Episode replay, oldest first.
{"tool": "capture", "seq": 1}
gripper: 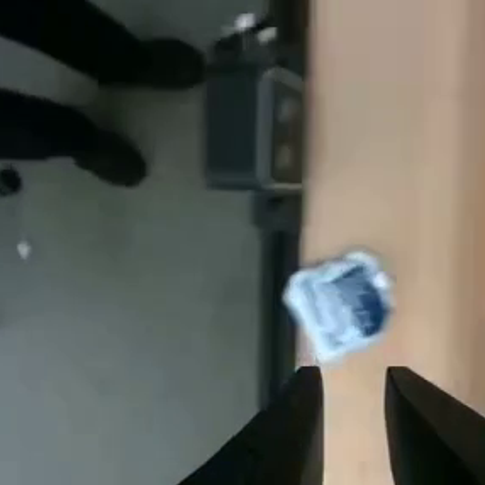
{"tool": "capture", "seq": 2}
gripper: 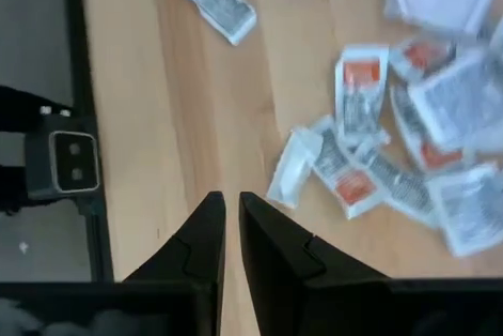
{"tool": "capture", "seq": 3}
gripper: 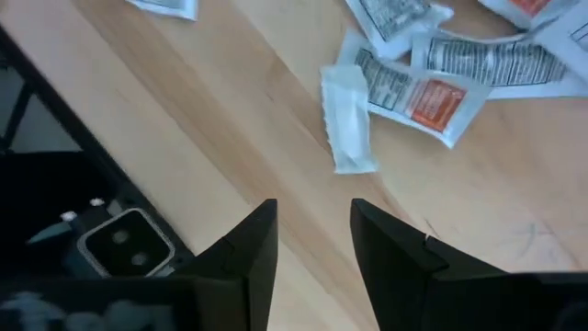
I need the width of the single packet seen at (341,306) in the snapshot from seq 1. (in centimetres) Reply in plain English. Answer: 4.7 centimetres or so.
